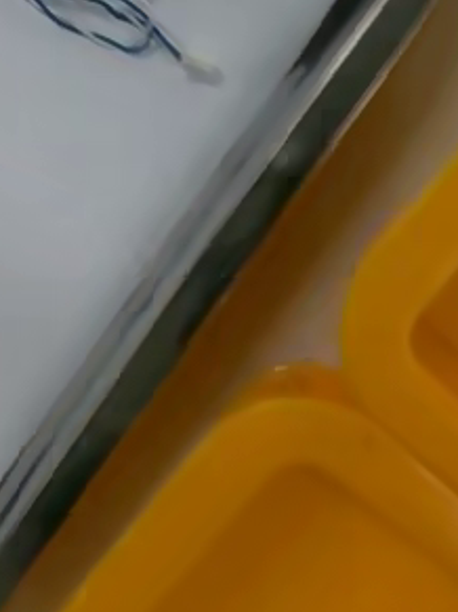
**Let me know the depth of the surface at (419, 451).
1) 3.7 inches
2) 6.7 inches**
2

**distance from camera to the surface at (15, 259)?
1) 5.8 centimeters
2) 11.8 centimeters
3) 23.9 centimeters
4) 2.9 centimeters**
3

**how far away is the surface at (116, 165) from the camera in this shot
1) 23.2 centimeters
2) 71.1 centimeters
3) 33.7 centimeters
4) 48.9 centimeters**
1

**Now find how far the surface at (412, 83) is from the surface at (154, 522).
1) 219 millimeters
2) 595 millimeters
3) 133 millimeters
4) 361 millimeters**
3

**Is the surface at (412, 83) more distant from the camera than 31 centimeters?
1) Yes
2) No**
2

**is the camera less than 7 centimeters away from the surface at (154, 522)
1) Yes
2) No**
2

